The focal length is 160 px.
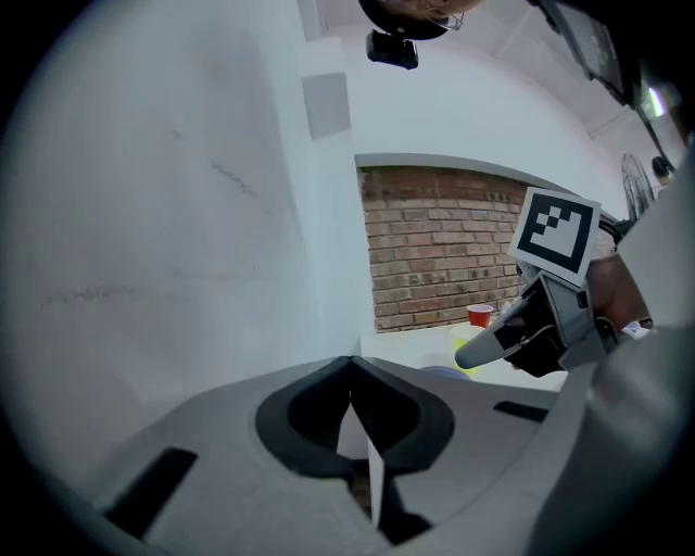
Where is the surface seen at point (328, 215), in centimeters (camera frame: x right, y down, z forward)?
(-6.1, -19.5, 49.5)

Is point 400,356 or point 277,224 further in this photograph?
point 400,356

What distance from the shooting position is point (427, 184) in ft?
2.226

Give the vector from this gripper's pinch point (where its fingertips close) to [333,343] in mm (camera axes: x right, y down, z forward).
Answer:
(-52, 159, 390)

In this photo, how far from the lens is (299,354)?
0.248m

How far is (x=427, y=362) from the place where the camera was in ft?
1.019

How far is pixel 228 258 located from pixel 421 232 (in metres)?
0.736

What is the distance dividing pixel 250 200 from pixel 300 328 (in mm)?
210

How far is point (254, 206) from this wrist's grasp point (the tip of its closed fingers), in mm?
186

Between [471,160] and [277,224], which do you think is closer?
[277,224]

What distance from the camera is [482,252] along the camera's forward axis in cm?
67.5

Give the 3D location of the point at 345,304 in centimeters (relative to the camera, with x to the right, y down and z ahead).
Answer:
(-0.6, 8.4, 49.9)

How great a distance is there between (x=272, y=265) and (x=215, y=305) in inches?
4.15

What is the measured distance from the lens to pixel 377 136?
20.85 inches

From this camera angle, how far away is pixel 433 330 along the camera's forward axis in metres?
0.466

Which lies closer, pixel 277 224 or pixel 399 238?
pixel 277 224

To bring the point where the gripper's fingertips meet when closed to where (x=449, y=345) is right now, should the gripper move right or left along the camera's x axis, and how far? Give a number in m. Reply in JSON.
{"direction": "right", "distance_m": 0.249}

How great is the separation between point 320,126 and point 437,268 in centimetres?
74.5

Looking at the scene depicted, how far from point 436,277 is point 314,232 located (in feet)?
1.822

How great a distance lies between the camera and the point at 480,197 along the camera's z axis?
0.668m

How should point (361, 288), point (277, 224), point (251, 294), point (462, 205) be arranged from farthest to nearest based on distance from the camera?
point (462, 205) > point (361, 288) > point (277, 224) > point (251, 294)

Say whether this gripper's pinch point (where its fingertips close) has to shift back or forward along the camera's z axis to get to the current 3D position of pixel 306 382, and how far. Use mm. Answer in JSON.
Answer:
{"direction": "back", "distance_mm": 39}

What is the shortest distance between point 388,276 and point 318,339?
0.421 m

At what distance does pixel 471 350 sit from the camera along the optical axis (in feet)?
0.438

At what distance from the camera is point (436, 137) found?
1.708 ft

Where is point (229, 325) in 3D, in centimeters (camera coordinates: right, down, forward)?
(-9.5, 3.9, 11.3)

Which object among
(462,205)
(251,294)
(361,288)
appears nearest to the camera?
(251,294)
